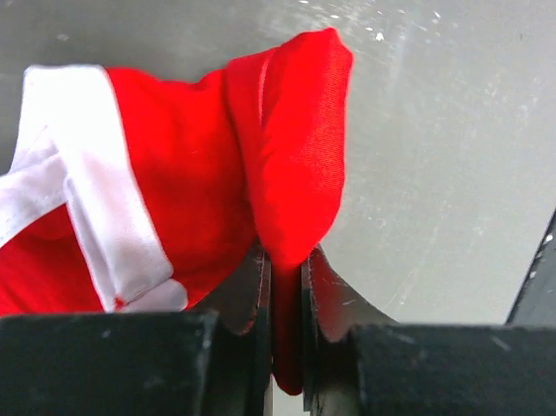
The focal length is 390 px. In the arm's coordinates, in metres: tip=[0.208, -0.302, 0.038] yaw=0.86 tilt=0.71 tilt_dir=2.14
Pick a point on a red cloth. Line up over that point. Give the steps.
Red cloth: at (253, 116)
Where the gripper would land: (274, 227)
Offset right in the picture ~ -0.014 m
Offset up in the picture ~ 0.049 m
Picture right, in the arm's axes = (cos(yaw), sin(yaw)) = (cos(0.86), sin(0.86)) = (0.652, 0.758)
Picture up, in the arm's axes = (-sin(yaw), cos(yaw)) = (-0.758, 0.652)
Move = offset right * picture right + offset up * picture up = -0.014 * (0.652, 0.758) + 0.049 * (-0.758, 0.652) = (-0.046, 0.021) m
Goal = tip + move = (0.208, -0.302) + (-0.046, 0.021) = (0.162, -0.281) m
Distance to move = sqrt((-0.046)**2 + 0.021**2) = 0.051 m
Lined up before moving (within 0.02 m)? 0.051 >= 0.02, so no
